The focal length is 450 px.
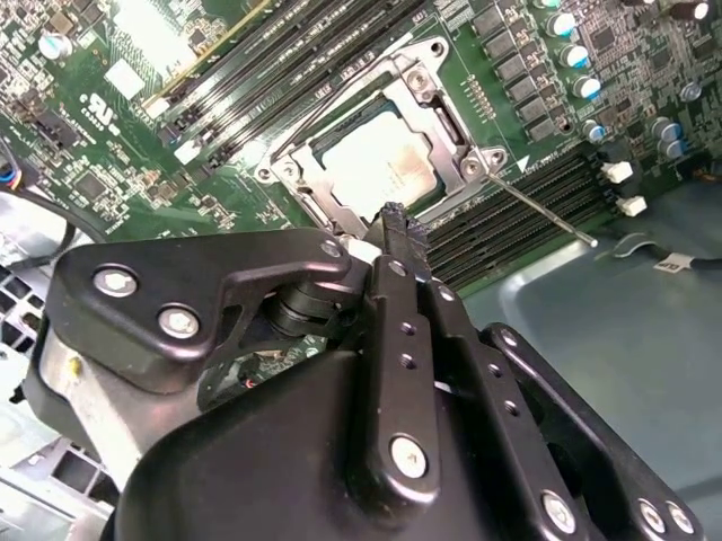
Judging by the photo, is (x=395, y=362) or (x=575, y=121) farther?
(x=575, y=121)

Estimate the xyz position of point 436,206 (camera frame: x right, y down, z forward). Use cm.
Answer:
(3.7, -3.0, 21.5)

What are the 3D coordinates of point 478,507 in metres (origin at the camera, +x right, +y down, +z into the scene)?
(0.018, 0.037, 0.068)

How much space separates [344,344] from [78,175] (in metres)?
0.181

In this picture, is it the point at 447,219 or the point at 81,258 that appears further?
the point at 447,219

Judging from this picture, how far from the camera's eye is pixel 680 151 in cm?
19.6

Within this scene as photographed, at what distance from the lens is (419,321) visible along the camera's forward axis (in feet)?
0.319

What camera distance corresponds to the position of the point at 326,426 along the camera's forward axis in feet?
0.228

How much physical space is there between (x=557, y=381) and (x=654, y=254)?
0.418 ft

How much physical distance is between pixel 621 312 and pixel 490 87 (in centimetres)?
11.1

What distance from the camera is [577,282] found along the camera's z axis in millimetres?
217

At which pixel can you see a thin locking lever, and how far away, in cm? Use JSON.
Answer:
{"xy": [547, 210], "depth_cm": 21.3}

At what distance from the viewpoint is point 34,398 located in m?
0.080

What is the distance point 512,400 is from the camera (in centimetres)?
8.5

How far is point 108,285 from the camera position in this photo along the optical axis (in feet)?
0.226

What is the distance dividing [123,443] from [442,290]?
0.281 feet

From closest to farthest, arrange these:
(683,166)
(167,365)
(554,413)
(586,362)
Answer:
(167,365) < (554,413) < (586,362) < (683,166)

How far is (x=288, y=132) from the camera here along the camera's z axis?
200 millimetres
